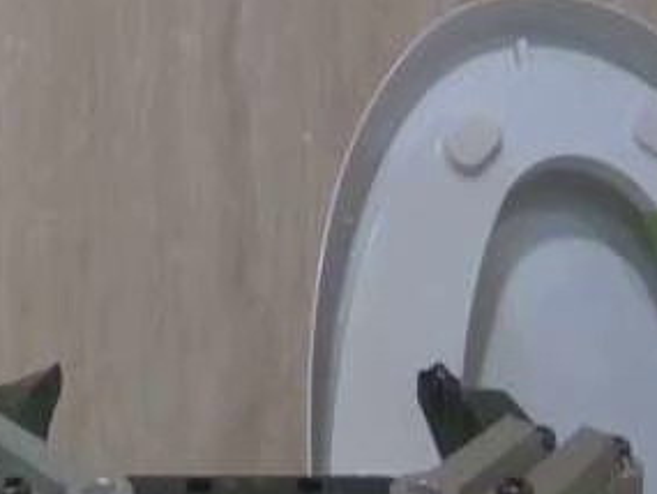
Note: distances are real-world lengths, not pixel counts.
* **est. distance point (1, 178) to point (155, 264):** 176 millimeters
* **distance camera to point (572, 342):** 571 millimeters
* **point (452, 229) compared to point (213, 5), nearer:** point (452, 229)
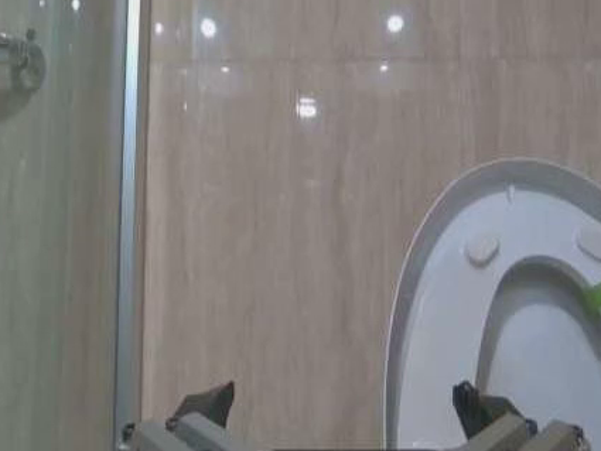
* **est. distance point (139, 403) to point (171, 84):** 439 millimeters
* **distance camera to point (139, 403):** 771 millimeters
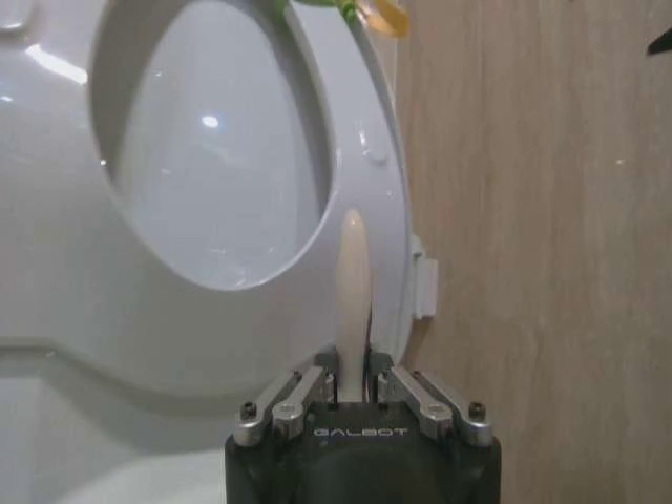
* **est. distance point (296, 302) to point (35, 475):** 204 millimeters
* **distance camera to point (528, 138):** 554 millimeters
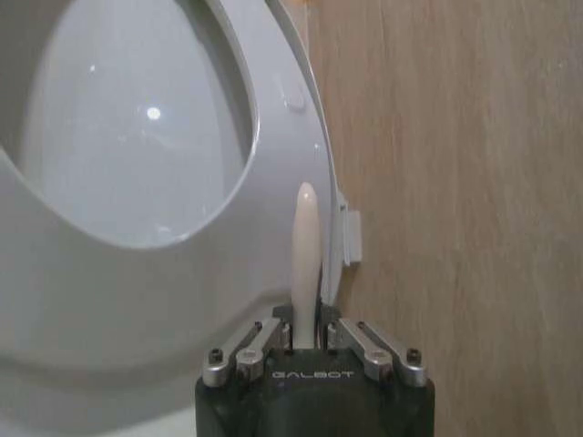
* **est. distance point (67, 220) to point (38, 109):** 126 millimeters
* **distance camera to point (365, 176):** 647 millimeters
